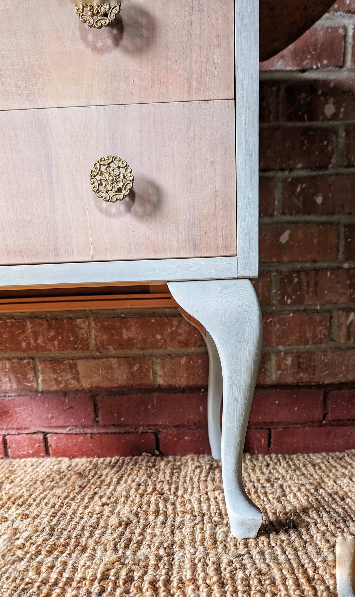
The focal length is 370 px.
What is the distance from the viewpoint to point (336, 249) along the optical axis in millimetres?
839

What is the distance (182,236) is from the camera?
450 mm

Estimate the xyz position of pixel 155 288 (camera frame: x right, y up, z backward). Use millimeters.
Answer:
(-37, 18, -638)

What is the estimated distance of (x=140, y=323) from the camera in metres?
0.87

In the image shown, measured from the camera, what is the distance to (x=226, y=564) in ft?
1.53

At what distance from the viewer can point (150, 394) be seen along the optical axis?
879 millimetres

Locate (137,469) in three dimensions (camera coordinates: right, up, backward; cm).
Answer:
(-9, -36, -78)

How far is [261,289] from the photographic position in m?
0.85

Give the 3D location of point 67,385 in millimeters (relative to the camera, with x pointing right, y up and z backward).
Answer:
(-261, -206, -879)

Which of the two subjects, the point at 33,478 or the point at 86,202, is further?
the point at 33,478

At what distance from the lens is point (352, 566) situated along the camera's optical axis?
0.39m

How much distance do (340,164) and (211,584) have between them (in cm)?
81

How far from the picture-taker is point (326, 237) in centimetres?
84

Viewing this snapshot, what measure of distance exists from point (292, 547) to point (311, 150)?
2.46ft

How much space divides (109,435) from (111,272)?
560 millimetres

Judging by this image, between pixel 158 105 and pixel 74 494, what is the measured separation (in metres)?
0.65

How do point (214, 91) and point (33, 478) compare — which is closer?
point (214, 91)

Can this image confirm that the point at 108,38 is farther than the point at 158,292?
No

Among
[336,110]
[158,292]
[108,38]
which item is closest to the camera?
[108,38]

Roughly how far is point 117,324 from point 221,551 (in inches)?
19.9

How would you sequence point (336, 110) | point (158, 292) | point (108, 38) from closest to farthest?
point (108, 38), point (158, 292), point (336, 110)

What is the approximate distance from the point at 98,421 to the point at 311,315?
56 centimetres

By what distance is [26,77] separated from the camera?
43 centimetres
